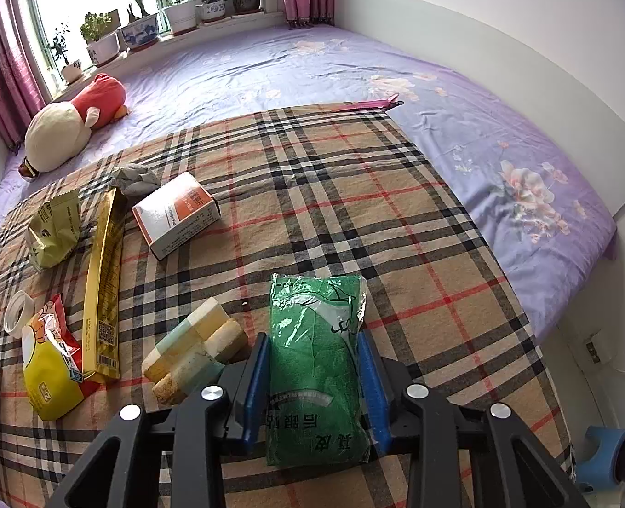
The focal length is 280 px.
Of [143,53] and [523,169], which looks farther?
[143,53]

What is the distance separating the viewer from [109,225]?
0.16 meters

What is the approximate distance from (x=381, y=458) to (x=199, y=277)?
13.3cm

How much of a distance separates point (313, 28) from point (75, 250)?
1.76 metres

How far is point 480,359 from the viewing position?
0.379ft

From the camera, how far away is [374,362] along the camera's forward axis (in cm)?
9.2

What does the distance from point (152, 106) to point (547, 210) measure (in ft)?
4.36

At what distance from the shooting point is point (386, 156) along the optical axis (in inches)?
8.55

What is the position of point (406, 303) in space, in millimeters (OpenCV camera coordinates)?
(48, 25, 137)

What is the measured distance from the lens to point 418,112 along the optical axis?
29.10 inches

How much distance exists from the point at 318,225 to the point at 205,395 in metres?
0.12

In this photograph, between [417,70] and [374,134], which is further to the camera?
[417,70]

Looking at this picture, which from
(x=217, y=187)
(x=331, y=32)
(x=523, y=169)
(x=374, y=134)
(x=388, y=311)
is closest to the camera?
(x=388, y=311)

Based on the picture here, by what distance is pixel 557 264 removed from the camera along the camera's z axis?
0.42 meters

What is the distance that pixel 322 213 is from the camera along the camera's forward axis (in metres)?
0.18

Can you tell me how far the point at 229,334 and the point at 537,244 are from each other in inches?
24.40

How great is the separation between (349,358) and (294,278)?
0.05 metres

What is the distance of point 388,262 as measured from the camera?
0.15m

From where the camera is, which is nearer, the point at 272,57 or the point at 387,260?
the point at 387,260

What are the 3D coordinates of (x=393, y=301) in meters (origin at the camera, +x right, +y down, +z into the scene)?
(0.041, 0.024, 0.138)

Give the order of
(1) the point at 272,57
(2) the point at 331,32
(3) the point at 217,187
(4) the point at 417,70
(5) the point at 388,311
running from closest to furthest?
(5) the point at 388,311
(3) the point at 217,187
(4) the point at 417,70
(1) the point at 272,57
(2) the point at 331,32

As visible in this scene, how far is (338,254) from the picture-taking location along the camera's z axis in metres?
0.16

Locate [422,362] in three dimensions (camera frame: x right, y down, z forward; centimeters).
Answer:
(5.2, 5.0, 11.8)
